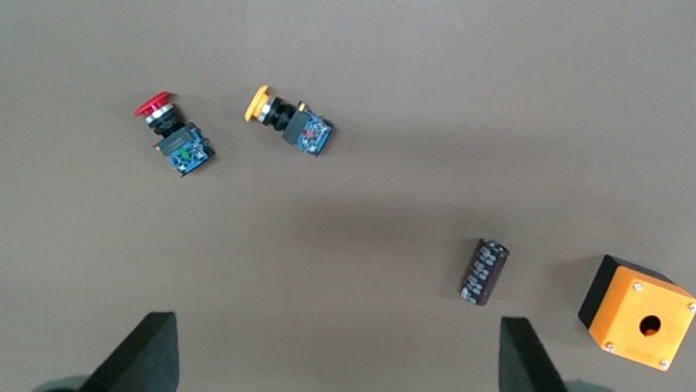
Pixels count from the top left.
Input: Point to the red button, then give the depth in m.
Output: (166, 124), 0.518 meters
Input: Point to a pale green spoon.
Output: not found
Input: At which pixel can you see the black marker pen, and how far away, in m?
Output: black marker pen not visible
